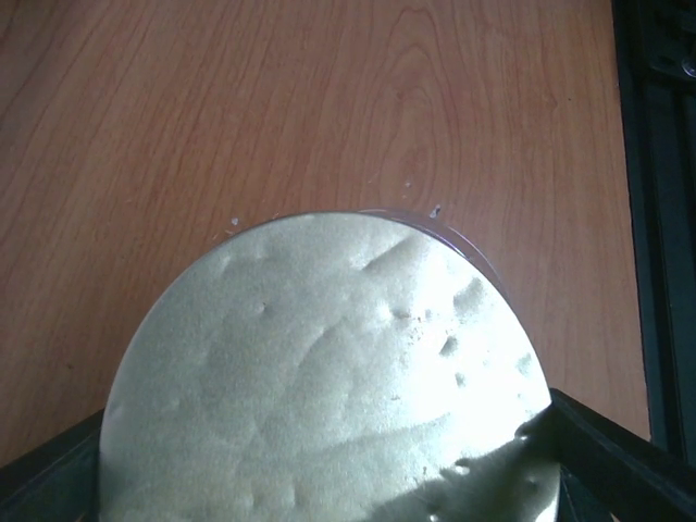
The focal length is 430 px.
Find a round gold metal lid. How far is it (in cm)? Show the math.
Position in the image: (332, 370)
Endpoints: (120, 367), (539, 367)
Apparent span = 539 − 120 = 419 px
Physical span ≈ 7.8 cm
Distance from the camera = focal length × physical span ÷ apparent span = 430 × 7.8 ÷ 419 = 8.0 cm
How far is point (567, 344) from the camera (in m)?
0.20
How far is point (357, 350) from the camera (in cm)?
7.9
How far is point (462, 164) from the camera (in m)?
0.22
